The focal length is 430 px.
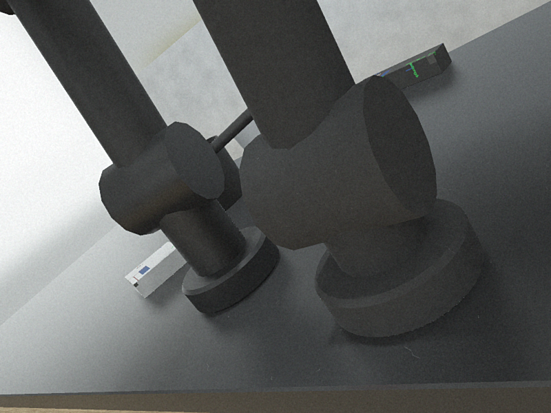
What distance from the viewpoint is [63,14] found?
0.397m

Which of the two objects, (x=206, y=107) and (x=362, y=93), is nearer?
(x=362, y=93)

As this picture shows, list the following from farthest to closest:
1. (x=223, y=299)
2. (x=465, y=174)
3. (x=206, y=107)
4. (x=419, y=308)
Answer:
(x=206, y=107)
(x=223, y=299)
(x=465, y=174)
(x=419, y=308)

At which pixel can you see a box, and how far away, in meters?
(418, 67), 0.755 meters

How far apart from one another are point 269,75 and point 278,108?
2.0 centimetres

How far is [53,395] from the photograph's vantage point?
20.92 inches

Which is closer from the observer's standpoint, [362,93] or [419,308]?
[362,93]

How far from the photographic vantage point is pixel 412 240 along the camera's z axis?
0.921 feet

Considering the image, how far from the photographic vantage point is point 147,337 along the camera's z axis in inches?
20.08

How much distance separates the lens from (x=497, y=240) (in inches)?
11.80

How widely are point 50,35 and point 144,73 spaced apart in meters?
1.166

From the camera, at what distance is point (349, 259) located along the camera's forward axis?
29.0 cm

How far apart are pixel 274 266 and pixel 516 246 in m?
0.248

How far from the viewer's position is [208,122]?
1500mm

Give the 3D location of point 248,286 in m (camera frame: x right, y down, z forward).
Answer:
(-0.028, 0.083, 0.443)

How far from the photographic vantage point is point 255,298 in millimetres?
435

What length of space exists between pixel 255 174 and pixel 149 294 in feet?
1.391

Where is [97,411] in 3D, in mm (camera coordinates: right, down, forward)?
(-876, 1012, 2093)
